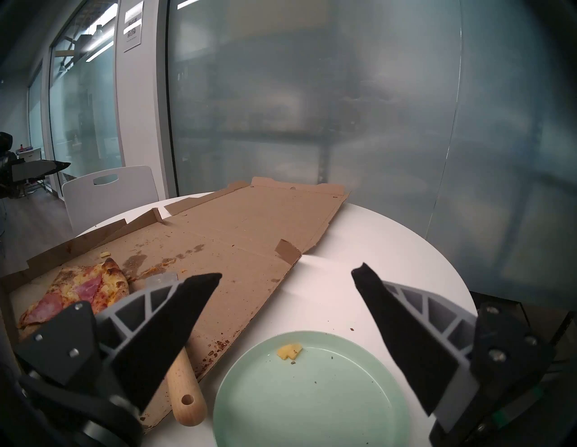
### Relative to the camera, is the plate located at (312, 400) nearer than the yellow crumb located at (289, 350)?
yes

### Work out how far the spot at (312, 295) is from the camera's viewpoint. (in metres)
around 0.351 metres

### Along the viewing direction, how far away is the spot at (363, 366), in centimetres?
around 22.9 centimetres

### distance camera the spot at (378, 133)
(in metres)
around 0.753 metres

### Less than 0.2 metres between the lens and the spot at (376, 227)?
no

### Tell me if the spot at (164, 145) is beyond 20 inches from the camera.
yes

